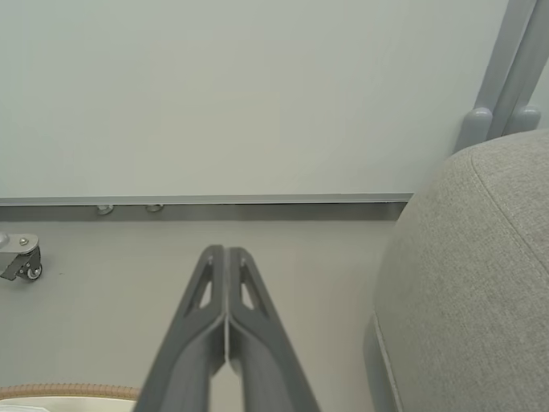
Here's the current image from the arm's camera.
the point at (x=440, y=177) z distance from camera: 0.38 metres
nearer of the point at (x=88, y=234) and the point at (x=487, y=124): the point at (x=487, y=124)
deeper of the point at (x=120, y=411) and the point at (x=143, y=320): the point at (x=143, y=320)
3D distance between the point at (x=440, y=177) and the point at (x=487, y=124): 0.30 metres
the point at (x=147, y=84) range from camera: 0.58 metres
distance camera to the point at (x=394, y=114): 0.62 metres
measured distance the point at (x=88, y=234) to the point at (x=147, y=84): 0.34 metres
